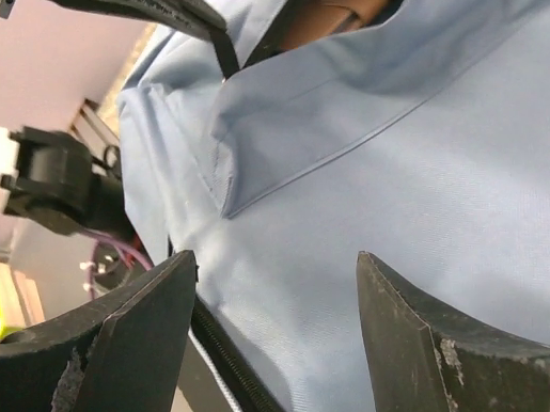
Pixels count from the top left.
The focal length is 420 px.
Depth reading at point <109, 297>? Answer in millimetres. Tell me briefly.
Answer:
That's 103 mm.
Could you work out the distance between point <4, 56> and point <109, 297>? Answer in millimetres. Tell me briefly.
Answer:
Approximately 648 mm.
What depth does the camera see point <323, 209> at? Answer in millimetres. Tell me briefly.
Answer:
I'd estimate 220 mm.
